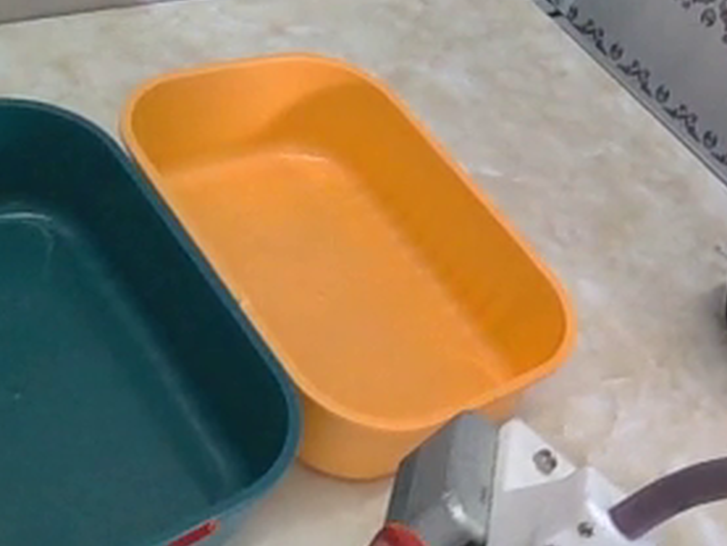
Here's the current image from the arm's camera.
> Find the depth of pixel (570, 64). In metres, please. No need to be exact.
Approximately 0.81 m
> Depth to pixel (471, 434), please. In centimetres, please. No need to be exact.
Approximately 23 cm
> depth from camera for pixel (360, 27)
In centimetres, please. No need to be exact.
Approximately 76 cm
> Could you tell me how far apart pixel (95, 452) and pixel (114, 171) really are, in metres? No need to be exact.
Approximately 0.13 m
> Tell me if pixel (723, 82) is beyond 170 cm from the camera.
No
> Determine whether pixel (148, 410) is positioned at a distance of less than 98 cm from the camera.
Yes
